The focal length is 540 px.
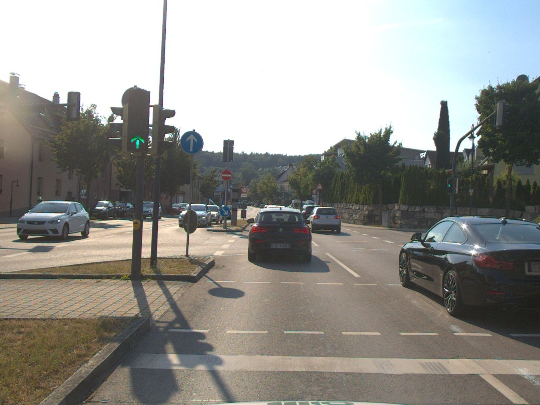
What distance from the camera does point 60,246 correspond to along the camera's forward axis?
18.3 metres

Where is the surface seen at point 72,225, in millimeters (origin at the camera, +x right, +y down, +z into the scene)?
(-7856, 871, 21860)

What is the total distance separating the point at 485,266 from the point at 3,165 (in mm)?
43207

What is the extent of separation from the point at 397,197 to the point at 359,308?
3883cm

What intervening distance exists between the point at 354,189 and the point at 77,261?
41.6 metres

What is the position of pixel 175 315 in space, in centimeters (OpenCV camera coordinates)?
(-128, 145, 738)

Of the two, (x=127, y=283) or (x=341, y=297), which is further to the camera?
(x=127, y=283)

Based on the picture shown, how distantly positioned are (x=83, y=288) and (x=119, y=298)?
53.3 inches

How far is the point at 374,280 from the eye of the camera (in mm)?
11097

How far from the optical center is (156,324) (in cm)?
679

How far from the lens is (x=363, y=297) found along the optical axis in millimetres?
9167

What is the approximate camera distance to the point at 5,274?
35.1ft

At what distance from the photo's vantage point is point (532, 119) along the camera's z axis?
1358 inches

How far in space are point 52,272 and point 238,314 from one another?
204 inches

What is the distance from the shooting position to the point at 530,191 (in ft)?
126

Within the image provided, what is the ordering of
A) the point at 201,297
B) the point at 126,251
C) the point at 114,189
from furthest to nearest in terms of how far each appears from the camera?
the point at 114,189
the point at 126,251
the point at 201,297

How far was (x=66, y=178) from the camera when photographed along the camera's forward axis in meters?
49.3

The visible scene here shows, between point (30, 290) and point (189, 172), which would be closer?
point (30, 290)

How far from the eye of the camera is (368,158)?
43228mm

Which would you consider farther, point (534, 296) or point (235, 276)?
point (235, 276)

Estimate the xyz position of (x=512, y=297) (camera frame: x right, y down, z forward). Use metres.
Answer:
(2.98, 1.11, 6.64)

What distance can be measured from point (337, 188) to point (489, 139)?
86.6ft

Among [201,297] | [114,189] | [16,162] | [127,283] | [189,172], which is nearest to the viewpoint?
[201,297]
